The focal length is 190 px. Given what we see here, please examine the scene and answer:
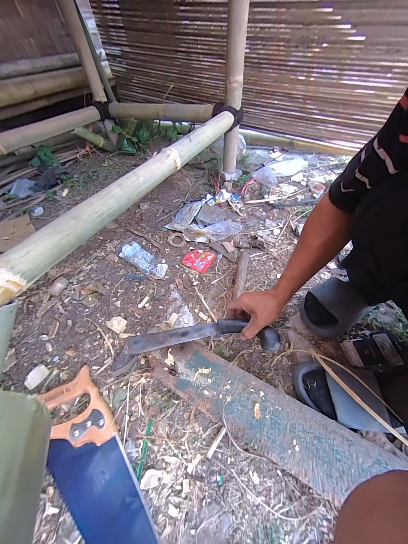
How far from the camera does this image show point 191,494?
34.9cm

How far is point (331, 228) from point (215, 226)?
1.701 feet

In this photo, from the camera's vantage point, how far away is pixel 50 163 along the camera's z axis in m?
1.09

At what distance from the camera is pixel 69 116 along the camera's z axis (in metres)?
1.00

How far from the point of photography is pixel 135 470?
0.37 m

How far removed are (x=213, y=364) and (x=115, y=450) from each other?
0.26m

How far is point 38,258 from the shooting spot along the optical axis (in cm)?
33.5

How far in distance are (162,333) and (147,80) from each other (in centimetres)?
152.7

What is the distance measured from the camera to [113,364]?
0.48m

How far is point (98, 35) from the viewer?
3.652 ft

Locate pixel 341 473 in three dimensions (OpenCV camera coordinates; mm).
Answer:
(230, 338, 317)

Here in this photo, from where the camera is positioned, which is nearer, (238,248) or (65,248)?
(65,248)

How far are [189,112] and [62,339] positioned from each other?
40.62 inches

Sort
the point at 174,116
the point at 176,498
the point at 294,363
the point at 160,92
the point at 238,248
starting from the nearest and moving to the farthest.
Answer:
1. the point at 176,498
2. the point at 294,363
3. the point at 238,248
4. the point at 174,116
5. the point at 160,92

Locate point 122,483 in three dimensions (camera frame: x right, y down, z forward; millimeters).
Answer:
(-152, 396, 354)

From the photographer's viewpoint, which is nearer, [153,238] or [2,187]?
[153,238]

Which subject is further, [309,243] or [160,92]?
[160,92]

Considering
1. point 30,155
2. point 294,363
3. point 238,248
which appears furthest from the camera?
point 30,155

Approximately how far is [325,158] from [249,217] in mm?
831

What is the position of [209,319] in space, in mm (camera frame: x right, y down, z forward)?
(17, 141, 560)

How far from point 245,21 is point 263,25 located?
11.2cm

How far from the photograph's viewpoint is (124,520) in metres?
0.32

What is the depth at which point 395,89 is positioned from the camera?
0.75 meters
